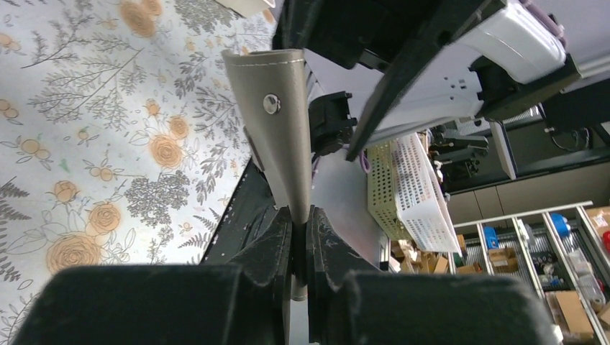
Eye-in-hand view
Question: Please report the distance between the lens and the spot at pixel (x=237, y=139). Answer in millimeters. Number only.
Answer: 482

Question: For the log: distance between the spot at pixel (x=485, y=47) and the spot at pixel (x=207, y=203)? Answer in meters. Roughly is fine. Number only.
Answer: 0.37

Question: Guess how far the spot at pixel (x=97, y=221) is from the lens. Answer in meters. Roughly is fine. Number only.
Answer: 0.28

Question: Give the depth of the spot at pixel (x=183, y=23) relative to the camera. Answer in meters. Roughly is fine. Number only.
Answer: 0.45

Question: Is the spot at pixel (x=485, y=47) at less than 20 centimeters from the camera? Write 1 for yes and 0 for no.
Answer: 0

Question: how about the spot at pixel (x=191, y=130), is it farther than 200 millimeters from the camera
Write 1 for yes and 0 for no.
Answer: 1

